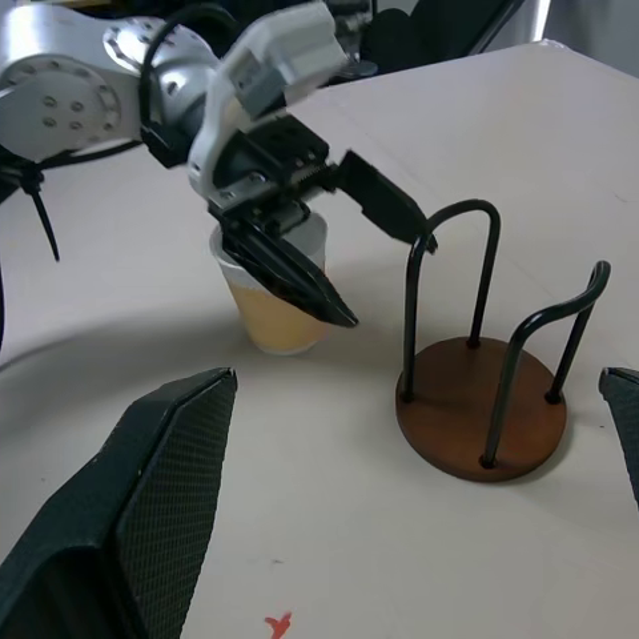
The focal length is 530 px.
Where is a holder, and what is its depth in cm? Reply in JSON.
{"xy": [446, 409], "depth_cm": 32.3}
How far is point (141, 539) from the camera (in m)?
0.063
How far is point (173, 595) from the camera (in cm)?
7.2
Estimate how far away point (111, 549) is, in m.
0.058
